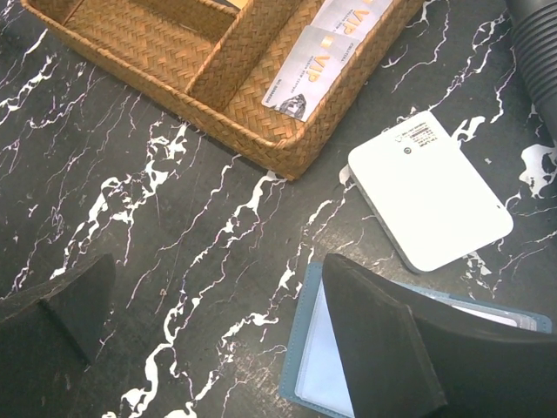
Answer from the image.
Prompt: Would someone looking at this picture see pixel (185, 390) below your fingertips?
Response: Yes.

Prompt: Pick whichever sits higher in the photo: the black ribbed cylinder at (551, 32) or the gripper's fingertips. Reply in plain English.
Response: The black ribbed cylinder at (551, 32) is higher in the photo.

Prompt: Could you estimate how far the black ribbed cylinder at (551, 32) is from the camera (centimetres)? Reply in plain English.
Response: Approximately 24.8 centimetres.

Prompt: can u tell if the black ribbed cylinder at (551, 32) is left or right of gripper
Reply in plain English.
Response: That's right.

